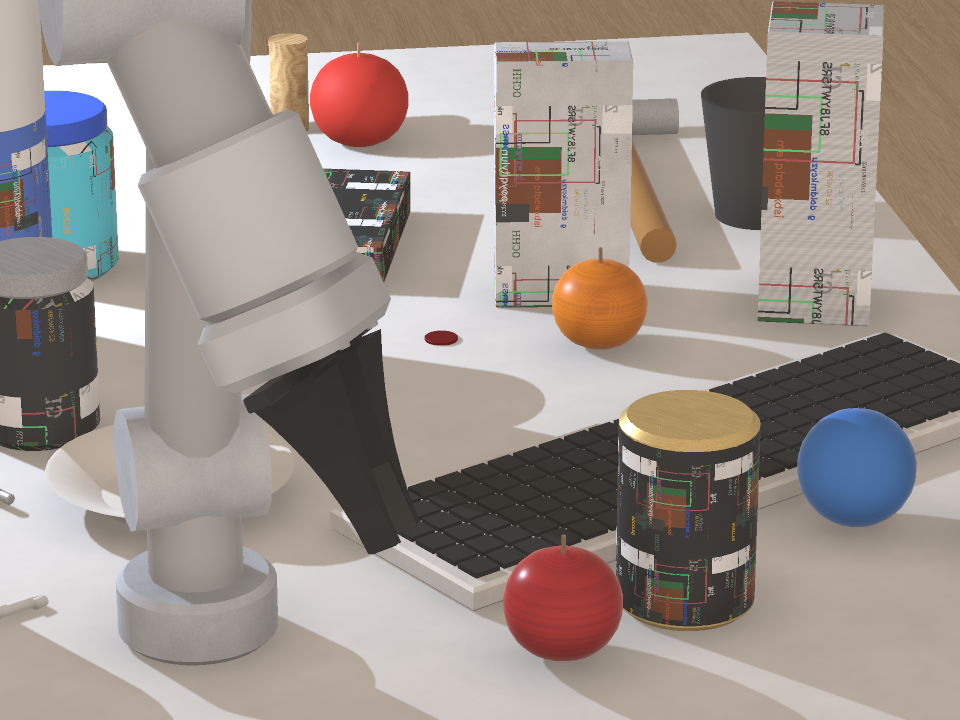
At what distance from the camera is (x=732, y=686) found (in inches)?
65.08

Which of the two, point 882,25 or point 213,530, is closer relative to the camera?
point 213,530

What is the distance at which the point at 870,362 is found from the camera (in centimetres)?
200.6

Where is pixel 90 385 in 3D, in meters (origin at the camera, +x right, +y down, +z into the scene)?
(-0.231, 0.015, 1.926)

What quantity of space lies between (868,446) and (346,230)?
61.6cm

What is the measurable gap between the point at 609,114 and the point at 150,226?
0.573 meters

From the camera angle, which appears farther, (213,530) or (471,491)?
(471,491)

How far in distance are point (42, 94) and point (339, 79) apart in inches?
16.86

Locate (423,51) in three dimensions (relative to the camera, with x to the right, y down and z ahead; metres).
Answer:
(-0.046, -0.253, 2.665)

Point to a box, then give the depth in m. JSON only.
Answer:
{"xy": [820, 162], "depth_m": 2.067}

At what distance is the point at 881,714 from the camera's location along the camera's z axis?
64.00 inches

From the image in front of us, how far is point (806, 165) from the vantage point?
6.788 feet

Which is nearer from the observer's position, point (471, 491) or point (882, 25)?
point (471, 491)

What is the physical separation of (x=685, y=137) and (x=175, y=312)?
93.2 centimetres

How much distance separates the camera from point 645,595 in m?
1.705

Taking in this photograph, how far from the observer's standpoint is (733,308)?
2.136 meters

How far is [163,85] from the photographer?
1220mm

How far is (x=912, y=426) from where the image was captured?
1922mm

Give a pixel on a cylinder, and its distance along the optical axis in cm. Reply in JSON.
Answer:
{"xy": [289, 75], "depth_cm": 244.8}
